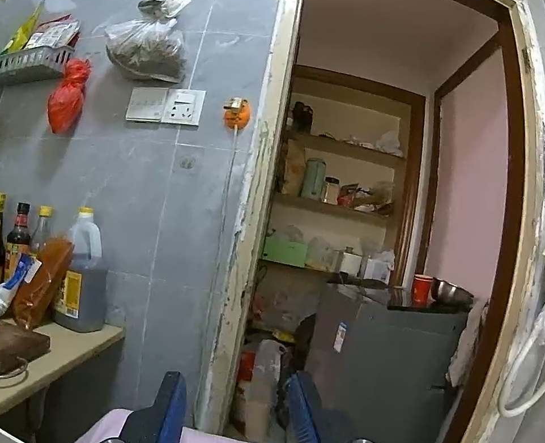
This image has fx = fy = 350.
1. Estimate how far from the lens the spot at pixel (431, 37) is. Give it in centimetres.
Approx. 165.3 centimetres.
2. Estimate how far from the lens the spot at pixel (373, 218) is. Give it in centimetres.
Approx. 208.4 centimetres.
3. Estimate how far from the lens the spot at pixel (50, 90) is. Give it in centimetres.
Approx. 72.8 centimetres.
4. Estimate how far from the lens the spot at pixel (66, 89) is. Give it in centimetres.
Approx. 65.3 centimetres.
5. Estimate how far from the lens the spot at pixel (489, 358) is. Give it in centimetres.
Approx. 74.5 centimetres.
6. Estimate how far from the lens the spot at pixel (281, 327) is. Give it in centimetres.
Approx. 179.2 centimetres.
